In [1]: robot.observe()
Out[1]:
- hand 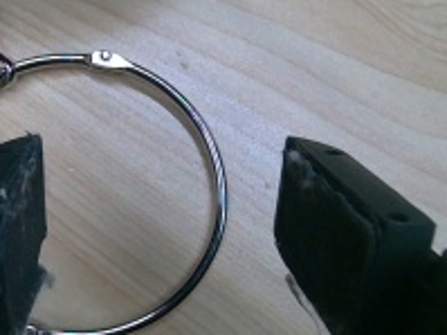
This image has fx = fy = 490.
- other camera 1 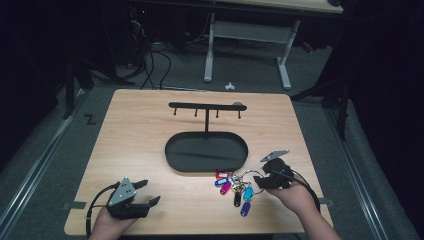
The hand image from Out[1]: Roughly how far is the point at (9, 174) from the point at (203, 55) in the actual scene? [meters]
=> approximately 0.095 metres
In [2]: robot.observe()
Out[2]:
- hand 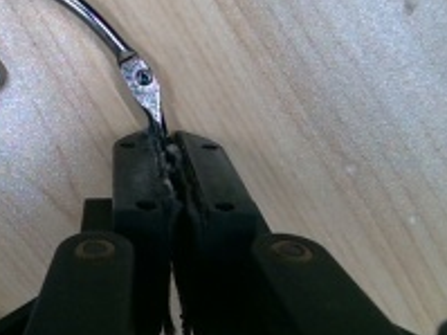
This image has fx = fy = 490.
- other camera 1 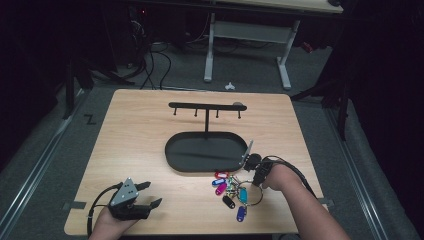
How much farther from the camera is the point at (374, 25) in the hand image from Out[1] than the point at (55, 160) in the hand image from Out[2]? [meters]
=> 0.074 metres
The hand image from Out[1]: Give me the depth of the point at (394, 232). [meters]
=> approximately 0.075 metres
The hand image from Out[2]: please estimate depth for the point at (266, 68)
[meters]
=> approximately 0.107 metres
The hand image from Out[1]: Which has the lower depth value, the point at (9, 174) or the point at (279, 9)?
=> the point at (9, 174)
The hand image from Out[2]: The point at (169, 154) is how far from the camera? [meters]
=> approximately 0.102 metres
